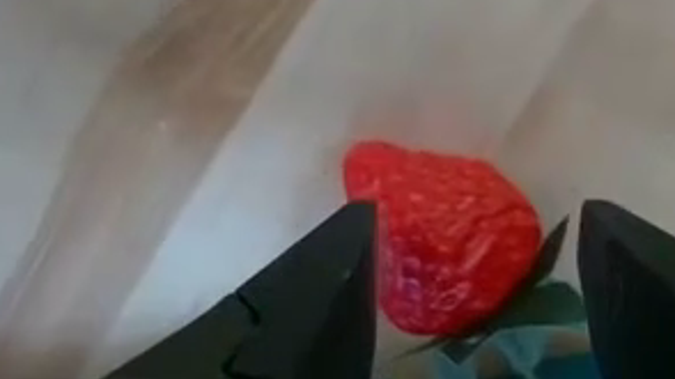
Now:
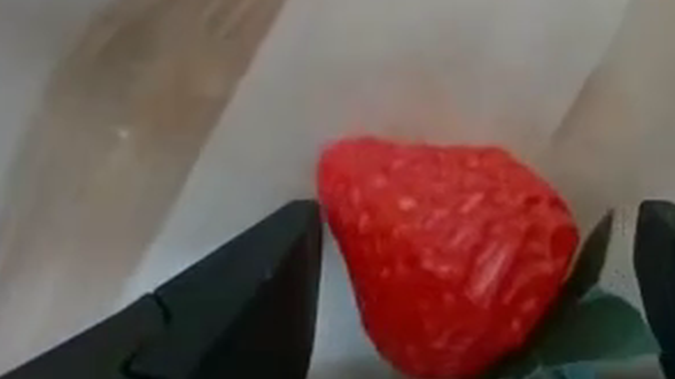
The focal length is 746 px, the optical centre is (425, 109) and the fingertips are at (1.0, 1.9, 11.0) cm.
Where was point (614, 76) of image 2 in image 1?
[556, 91]
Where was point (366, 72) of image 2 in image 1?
[359, 82]
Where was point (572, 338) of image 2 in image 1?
[529, 309]
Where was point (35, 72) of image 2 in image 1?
[93, 76]
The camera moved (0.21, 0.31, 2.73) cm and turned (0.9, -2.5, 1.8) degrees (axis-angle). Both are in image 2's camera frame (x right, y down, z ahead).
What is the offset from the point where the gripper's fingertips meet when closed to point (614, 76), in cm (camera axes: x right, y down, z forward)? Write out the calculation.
Same point in image 1: (556, 91)
Lens distortion: small
With the camera's turn undone = (556, 91) rotated by (-0.9, 2.5, -1.8) degrees = (589, 98)
Shift in x = 589 - 614 = -25 px
Pixels from centre = 589 - 425 = 164 px
Depth = (focal length * move right - pixels from centre * move ahead) / shift = (746 * 0.21 - 164 * 2.73) / (-25) = (156.66 - 447.72) / (-25) = -291.06 / (-25) = 11.6 cm
Right of the camera = (x - centre x) * depth / focal length = (614 - 425) * 11.6 / 746 = 2.9 cm
Down from the camera = (y - centre y) * depth / focal length = (76 - 109) * 11.6 / 746 = -0.5 cm
From the fingertips = (right, down, depth) - fingertips = (2.9, -0.5, 11.6) - (1.0, 1.9, 11.0) = (1.9, -2.4, 0.6) cm
Between the fingers? no
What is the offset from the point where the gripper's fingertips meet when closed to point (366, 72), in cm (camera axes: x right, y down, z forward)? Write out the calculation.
Same point in image 1: (359, 82)
Lens distortion: small
With the camera's turn undone = (359, 82) rotated by (-0.9, 2.5, -1.8) degrees = (391, 95)
Shift in x = 391 - 366 = 25 px
Pixels from centre = 391 - 425 = -34 px
Depth = (focal length * move right - pixels from centre * move ahead) / shift = (746 * 0.21 - (-34) * 2.73) / 25 = (156.66 - (-92.82)) / 25 = 249.48 / 25 = 10.0 cm
Right of the camera = (x - centre x) * depth / focal length = (366 - 425) * 10.0 / 746 = -0.8 cm
Down from the camera = (y - centre y) * depth / focal length = (72 - 109) * 10.0 / 746 = -0.5 cm
From the fingertips = (right, down, depth) - fingertips = (-0.8, -0.5, 10.0) - (1.0, 1.9, 11.0) = (-1.8, -2.4, -1.0) cm
Between the fingers? no
